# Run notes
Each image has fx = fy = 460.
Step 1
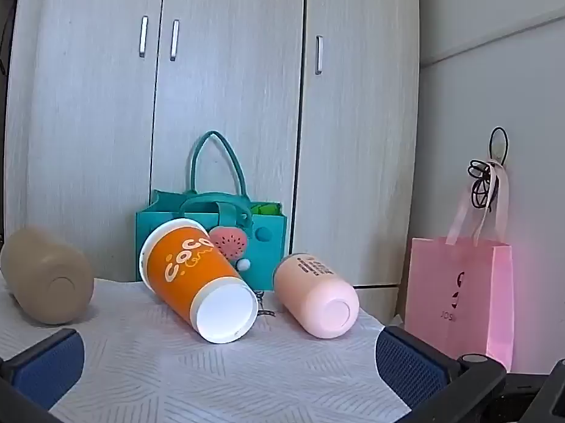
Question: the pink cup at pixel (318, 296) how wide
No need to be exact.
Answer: 0.06m

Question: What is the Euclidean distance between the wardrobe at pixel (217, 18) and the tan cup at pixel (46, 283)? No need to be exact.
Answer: 0.86m

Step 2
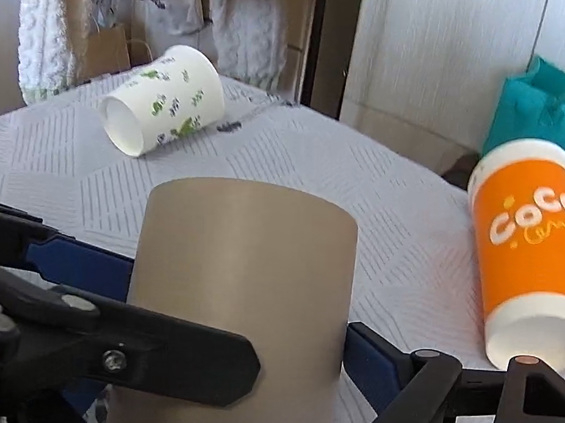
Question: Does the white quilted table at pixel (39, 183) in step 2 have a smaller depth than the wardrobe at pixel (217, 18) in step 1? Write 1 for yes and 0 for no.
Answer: 1

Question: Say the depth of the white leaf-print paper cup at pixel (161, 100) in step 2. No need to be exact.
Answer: 0.32m

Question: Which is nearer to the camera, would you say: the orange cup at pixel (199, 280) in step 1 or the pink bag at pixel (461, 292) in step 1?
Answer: The orange cup

